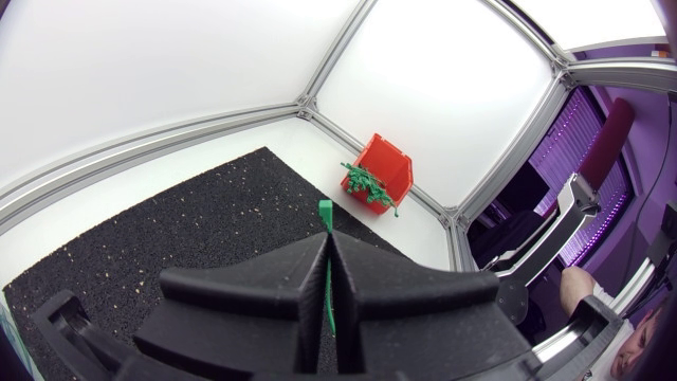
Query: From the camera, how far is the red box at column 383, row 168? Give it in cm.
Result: Around 73.6 centimeters
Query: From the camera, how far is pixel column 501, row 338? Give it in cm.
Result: Around 2.5 centimeters
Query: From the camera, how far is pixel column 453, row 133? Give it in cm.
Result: Around 73.8 centimeters
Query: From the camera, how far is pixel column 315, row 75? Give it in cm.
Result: Around 80.6 centimeters
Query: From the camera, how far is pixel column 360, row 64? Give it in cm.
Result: Around 77.1 centimeters
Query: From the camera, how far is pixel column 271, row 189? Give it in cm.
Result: Around 44.1 centimeters
